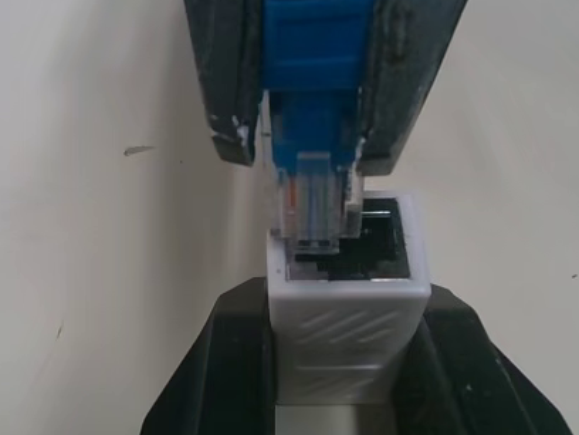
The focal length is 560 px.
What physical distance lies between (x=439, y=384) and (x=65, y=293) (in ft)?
0.24

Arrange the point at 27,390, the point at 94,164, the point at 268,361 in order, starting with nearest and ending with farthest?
the point at 268,361, the point at 27,390, the point at 94,164

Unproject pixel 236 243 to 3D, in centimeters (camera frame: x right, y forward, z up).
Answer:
(-1.1, 11.6, -0.6)

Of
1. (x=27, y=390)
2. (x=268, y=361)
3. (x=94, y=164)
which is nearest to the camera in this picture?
(x=268, y=361)

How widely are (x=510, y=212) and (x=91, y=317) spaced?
0.09 m

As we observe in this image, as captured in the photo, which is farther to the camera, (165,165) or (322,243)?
(165,165)

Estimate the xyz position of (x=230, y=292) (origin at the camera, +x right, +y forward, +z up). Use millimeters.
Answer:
(-9, 83, -11)

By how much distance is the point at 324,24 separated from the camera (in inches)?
2.24

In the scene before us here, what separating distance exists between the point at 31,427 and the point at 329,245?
6.1cm

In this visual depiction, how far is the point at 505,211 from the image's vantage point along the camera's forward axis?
11.9cm

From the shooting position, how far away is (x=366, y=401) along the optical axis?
0.09 m

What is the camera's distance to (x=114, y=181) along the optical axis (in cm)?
12.7

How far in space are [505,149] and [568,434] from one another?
0.08m

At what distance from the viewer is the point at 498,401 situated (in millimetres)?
62

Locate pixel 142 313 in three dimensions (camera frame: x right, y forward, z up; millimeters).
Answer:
(-28, 104, -18)

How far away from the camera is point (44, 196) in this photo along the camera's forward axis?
0.402 ft

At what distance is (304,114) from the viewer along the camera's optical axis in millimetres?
62

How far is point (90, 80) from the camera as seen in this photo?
0.494ft

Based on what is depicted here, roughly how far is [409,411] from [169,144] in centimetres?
8.7

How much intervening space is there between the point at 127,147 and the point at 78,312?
4.6 cm

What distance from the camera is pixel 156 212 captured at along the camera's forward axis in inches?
4.76

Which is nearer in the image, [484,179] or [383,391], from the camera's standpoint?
[383,391]

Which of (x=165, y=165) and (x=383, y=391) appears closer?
(x=383, y=391)
